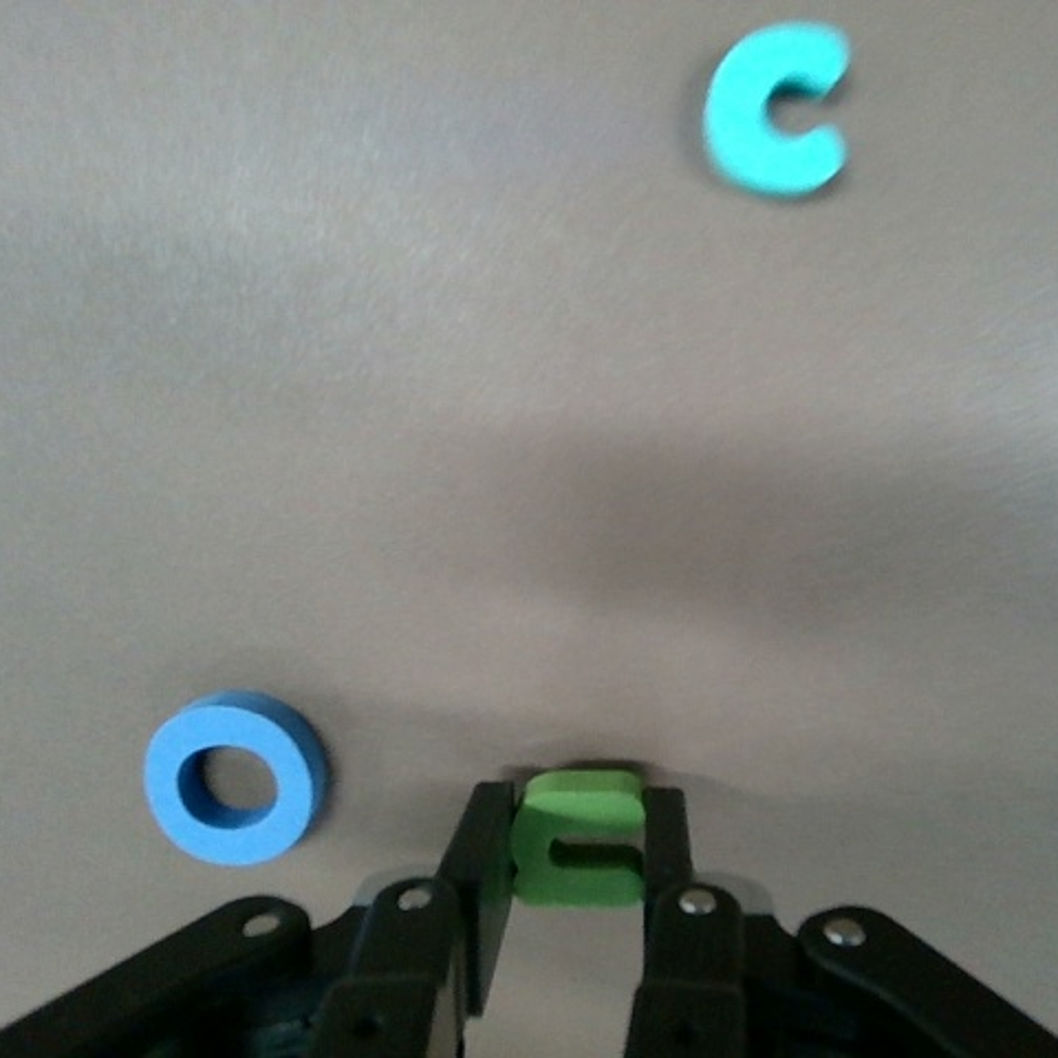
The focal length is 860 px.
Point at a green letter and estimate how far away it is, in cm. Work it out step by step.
Position in the image: (580, 834)
Opposite edges: (577, 770), (577, 907)
Apparent size = 907 − 770 = 137 px
Physical size ≈ 2.4 cm
Depth = focal length × physical size / apparent size = 860 × 2.4 / 137 = 15.1 cm
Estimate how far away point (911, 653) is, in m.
0.160
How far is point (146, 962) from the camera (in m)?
0.101
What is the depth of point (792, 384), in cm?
15.1
